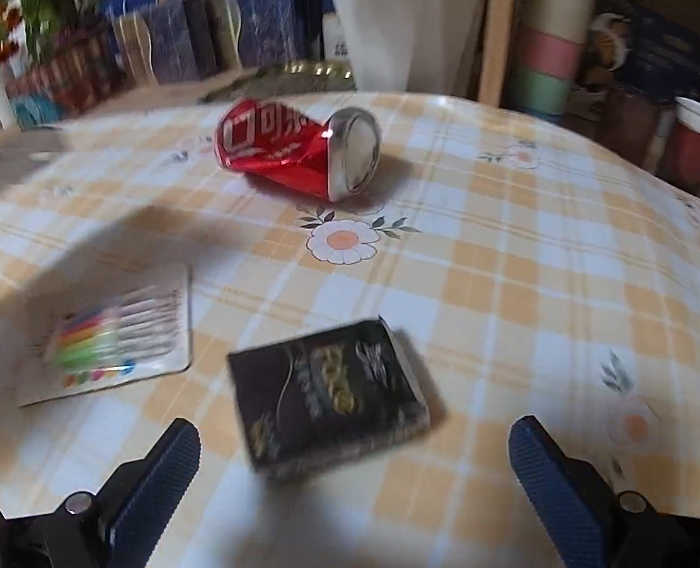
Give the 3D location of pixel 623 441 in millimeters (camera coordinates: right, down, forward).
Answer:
(117, 64, 125)

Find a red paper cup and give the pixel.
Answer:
[699,138]

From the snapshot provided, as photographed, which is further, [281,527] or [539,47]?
[539,47]

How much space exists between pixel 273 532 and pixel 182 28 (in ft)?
2.29

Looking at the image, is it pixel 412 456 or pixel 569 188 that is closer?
pixel 412 456

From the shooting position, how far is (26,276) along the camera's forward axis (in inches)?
8.26

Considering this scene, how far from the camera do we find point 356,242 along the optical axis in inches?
8.35

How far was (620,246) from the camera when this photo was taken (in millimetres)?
206

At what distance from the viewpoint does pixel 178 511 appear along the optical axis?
0.12m

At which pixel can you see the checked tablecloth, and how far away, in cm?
[513, 264], 19.8 cm

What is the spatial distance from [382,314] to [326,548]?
0.342ft

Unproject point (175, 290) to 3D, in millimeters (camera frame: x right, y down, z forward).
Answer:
(-93, 2, 192)

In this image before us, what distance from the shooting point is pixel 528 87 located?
1.026 feet

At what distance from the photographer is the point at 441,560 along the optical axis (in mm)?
103

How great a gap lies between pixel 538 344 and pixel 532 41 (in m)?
0.29

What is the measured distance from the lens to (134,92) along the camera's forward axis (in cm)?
60.5

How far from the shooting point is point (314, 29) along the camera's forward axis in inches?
21.35

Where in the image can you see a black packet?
(327, 397)

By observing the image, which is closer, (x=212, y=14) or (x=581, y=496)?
(x=581, y=496)

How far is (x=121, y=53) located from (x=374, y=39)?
586 mm
